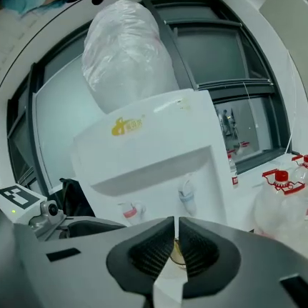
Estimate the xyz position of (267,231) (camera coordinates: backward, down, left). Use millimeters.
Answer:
(-254, 363, -516)

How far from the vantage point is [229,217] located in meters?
0.175

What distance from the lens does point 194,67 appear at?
79.7cm

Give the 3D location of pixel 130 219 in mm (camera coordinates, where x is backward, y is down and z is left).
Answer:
(-188, 124, 49)

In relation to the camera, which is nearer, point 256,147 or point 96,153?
point 96,153

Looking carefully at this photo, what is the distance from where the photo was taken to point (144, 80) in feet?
0.702

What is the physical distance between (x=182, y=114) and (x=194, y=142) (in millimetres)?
51

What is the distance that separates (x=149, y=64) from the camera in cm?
19.6

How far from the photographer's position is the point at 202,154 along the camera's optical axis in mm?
182

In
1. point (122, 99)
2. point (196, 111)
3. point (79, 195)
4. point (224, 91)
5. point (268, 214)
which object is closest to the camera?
point (196, 111)

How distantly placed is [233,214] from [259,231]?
0.445m

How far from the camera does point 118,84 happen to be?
0.219m

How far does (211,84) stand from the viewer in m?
0.686

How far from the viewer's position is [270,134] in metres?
0.819

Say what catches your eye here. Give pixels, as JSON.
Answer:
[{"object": "cup", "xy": [174, 252]}]

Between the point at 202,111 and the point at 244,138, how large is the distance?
1535 millimetres

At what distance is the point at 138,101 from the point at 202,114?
114mm

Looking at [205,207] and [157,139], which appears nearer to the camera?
[157,139]
